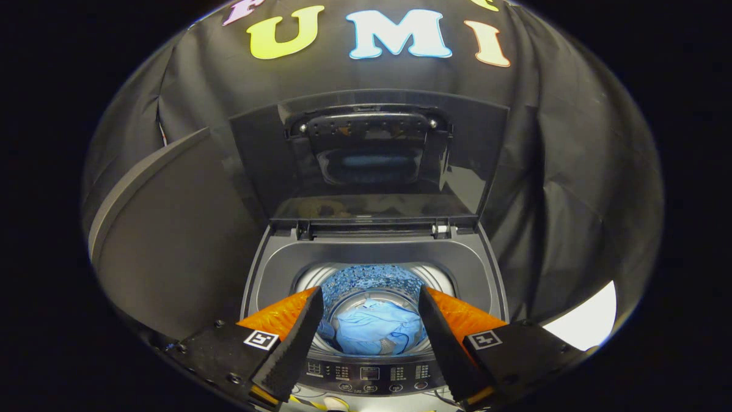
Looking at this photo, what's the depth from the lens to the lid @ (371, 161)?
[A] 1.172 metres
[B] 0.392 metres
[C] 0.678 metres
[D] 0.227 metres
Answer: [D] 0.227 metres
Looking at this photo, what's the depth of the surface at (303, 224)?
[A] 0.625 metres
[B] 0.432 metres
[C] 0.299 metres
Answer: [C] 0.299 metres
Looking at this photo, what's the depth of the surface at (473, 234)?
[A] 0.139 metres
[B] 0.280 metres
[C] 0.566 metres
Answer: [B] 0.280 metres
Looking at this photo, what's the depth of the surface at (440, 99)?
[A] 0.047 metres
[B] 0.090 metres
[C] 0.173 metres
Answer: [C] 0.173 metres
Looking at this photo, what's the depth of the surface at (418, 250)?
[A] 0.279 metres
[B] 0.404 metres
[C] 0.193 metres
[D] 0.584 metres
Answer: [A] 0.279 metres
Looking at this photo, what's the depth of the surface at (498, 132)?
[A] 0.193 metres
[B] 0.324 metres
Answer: [A] 0.193 metres
